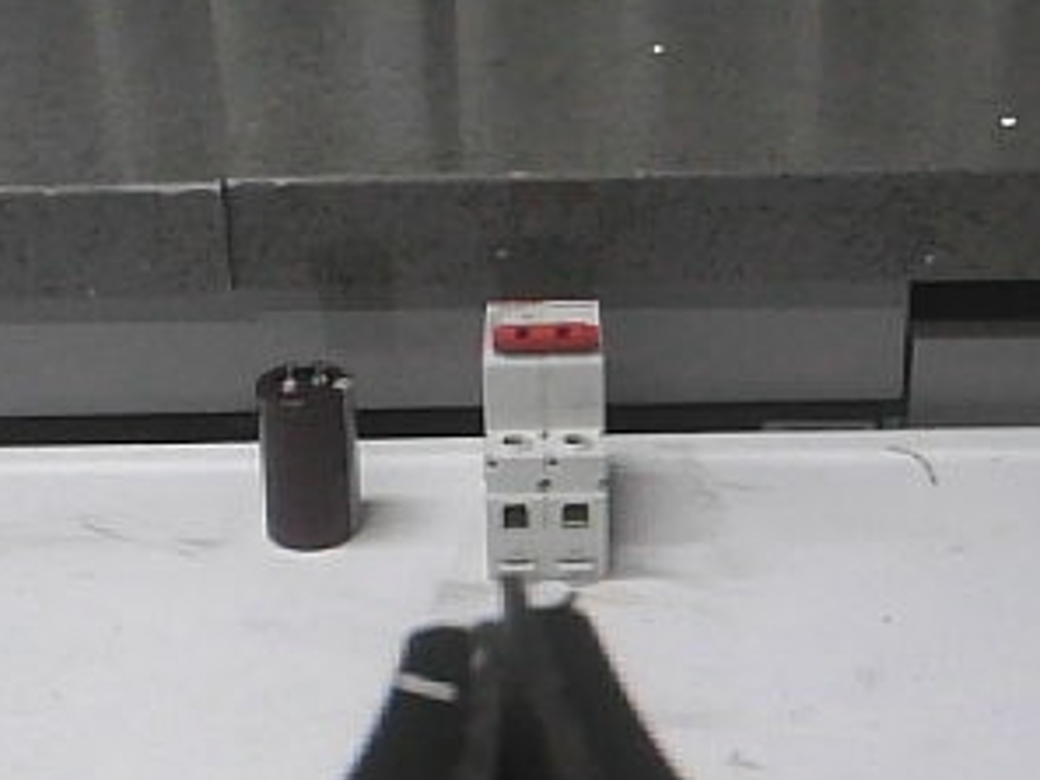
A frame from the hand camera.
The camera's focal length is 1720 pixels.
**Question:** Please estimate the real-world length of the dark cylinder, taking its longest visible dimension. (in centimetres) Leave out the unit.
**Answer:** 5.8

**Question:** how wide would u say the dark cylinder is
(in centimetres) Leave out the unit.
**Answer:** 2.9

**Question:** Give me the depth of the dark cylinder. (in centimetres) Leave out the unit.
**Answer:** 52.3

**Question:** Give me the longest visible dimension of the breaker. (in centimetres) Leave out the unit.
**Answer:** 8.2

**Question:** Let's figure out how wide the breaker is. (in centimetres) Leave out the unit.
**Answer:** 3.5

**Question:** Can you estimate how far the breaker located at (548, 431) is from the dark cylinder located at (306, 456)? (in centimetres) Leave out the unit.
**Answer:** 7.5

